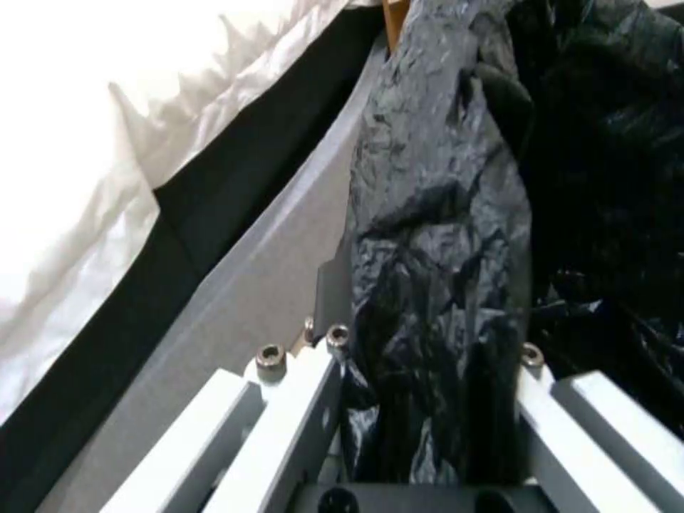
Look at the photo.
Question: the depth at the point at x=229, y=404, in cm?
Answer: 8.0 cm.

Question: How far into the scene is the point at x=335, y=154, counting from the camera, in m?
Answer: 0.681 m.

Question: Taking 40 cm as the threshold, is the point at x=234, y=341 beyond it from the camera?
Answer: Yes.

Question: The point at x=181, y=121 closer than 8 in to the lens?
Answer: No.

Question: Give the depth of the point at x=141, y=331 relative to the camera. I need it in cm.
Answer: 43.2 cm.

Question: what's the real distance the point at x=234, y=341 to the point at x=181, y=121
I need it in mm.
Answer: 253 mm.

